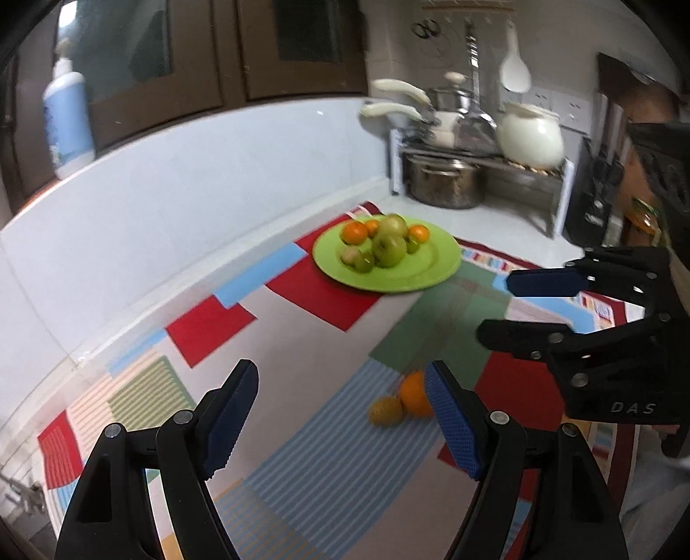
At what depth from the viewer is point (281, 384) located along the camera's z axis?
0.24m

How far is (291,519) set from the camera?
5.36 inches

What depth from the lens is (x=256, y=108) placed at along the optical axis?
1.040 ft

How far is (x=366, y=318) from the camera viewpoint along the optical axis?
30.6 centimetres

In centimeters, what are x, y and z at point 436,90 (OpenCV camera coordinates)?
(19.6, -41.1, 45.3)

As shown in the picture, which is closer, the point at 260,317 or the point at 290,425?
the point at 290,425

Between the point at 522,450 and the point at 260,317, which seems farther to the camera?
the point at 260,317

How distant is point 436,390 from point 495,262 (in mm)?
352

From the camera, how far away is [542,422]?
6.72 inches

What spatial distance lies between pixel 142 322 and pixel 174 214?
145 mm

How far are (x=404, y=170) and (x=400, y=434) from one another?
1.883 ft

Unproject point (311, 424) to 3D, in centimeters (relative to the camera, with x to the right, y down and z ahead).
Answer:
(-2.9, 12.3, 20.7)

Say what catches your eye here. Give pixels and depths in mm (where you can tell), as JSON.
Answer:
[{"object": "blue-and-white pump bottle", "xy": [69, 122]}, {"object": "kiwi", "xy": [386, 411], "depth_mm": 191}, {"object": "colourful patchwork mat", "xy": [299, 328], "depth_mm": 303}, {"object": "green plate", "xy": [437, 267], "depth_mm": 356}, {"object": "metal rack", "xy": [568, 194]}]

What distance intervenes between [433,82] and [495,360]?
25.75 inches

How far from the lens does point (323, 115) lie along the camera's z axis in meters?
0.42

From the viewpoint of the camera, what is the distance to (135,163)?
8.66 inches

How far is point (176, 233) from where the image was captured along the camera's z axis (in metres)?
0.30

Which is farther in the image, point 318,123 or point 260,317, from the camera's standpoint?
point 318,123
